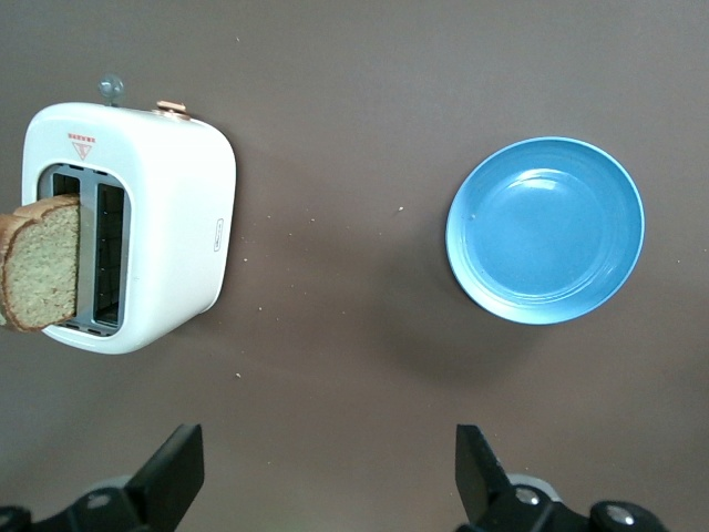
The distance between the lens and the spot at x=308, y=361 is 21.6 inches.
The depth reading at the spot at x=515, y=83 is 17.3 inches.
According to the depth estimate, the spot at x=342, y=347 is 21.2 inches from the camera.
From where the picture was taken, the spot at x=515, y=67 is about 17.2 inches away.
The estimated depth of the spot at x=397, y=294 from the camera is 20.1 inches.
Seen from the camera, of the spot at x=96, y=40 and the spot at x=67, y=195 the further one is the spot at x=96, y=40.
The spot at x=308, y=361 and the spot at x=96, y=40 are 17.9 inches apart.
